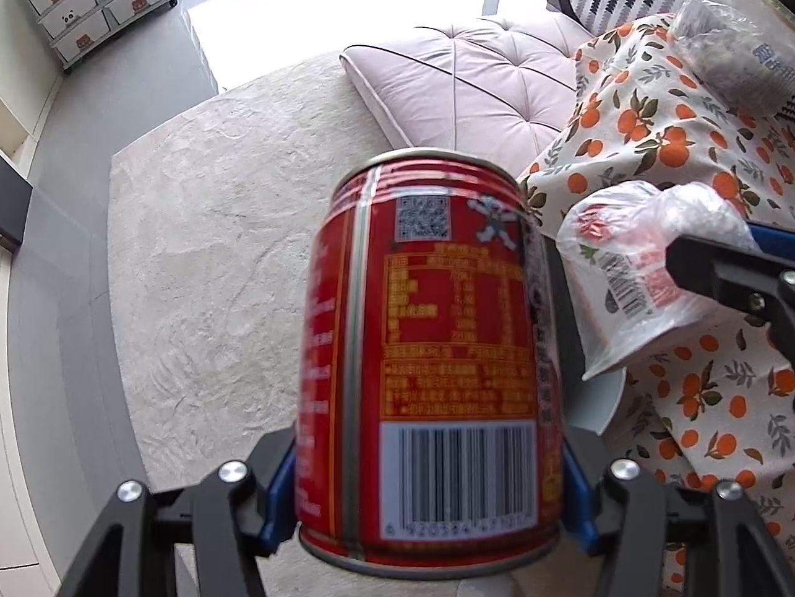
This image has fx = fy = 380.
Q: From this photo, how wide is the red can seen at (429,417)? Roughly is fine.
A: 5 centimetres
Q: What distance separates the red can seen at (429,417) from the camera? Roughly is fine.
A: 6 centimetres
